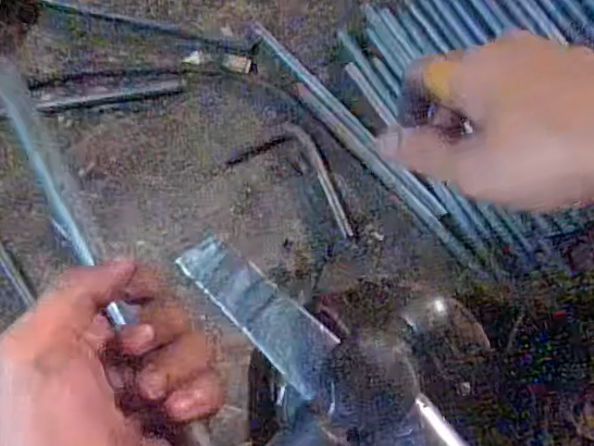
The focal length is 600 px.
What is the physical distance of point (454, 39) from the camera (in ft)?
2.386

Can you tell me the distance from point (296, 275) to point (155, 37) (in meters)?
0.369

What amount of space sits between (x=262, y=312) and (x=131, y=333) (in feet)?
0.483

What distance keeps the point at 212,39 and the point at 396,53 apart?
23.9 cm

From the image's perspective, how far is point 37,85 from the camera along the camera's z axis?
0.791m

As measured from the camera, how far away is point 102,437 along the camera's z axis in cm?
21.8

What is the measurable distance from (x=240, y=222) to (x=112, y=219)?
164 millimetres

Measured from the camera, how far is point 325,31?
76.8cm

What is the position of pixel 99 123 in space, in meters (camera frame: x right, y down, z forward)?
(-0.257, -0.130, 0.787)

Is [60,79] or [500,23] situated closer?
[500,23]

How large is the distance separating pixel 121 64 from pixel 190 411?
645mm

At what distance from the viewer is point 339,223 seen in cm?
73.4

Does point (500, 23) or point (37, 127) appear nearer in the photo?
point (500, 23)

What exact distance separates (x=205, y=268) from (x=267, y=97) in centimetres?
41.2

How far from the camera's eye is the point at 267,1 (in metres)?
0.785

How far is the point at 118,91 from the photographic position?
31.33 inches

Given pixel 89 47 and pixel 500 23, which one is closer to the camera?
pixel 500 23

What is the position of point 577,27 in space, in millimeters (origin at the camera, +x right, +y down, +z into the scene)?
(314, -219, 677)

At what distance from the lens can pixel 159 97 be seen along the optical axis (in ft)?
2.587

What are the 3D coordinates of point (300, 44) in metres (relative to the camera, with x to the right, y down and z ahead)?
(0.005, -0.228, 0.770)

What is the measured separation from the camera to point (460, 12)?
72.6 centimetres
